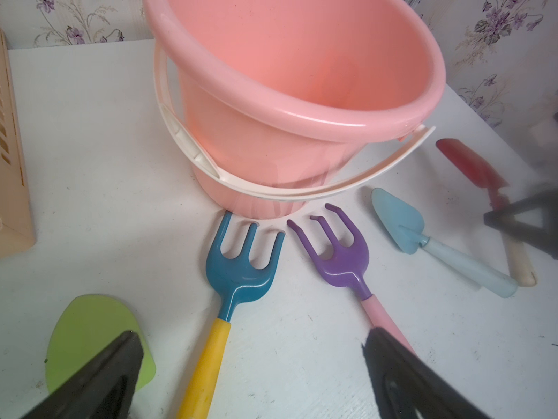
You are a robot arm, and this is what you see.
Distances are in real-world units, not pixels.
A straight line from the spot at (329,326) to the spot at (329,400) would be 2.4 in long.
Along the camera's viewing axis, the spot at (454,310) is 12.7 in out.
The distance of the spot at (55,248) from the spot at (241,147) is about 8.3 in.
